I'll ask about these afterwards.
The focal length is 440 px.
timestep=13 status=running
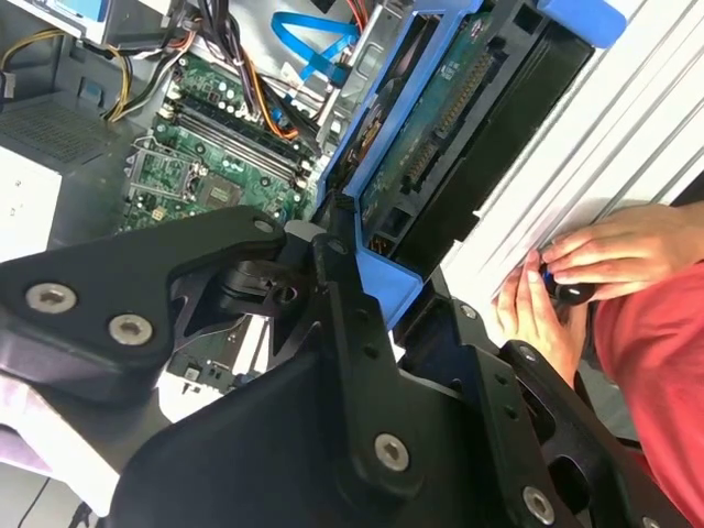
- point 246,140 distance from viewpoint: 45 cm
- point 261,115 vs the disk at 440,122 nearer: The disk at 440,122
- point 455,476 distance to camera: 8 cm
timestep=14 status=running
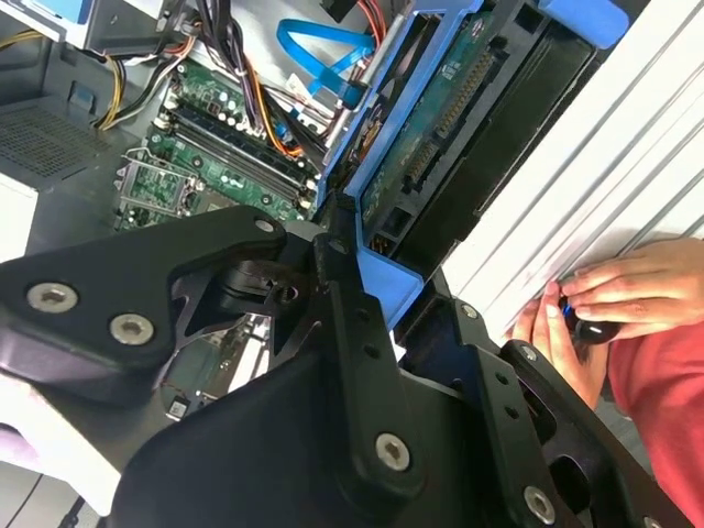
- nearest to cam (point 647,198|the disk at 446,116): The disk at 446,116
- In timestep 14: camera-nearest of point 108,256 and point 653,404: Point 108,256
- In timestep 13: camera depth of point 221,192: 48 cm
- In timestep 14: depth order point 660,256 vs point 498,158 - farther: Point 660,256
